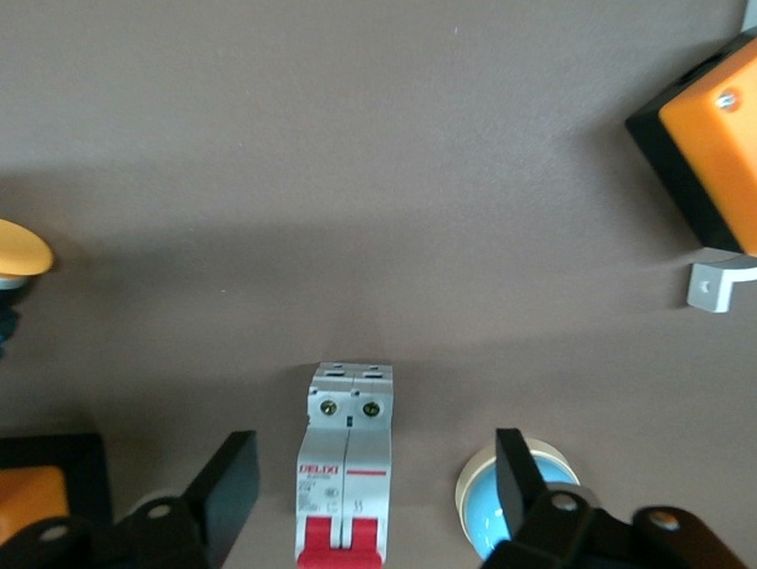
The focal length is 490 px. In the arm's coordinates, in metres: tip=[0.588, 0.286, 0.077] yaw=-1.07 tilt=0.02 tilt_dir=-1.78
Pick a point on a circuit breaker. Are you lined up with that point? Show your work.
Circuit breaker: pixel (346, 465)
Where the gripper would land: (380, 397)
Offset right in the image ≈ -0.013 m
Offset up in the image ≈ -0.017 m
Image right, in the arm's axes = (cos(yaw), sin(yaw)) = (cos(-1.07), sin(-1.07)) = (0.480, -0.877)
Image up, in the arm's axes = (-sin(yaw), cos(yaw)) = (0.877, 0.480)
Move = offset right × image right + offset up × image up = -0.013 × (0.480, -0.877) + (-0.017) × (0.877, 0.480) = (-0.021, 0.003) m
New position = tip + move = (0.588, 0.286) + (-0.021, 0.003) = (0.567, 0.289) m
Distance to move = √((-0.021)² + 0.003²) = 0.021 m
Lined up (within 0.02 m)? 0.021 ≥ 0.02, so no
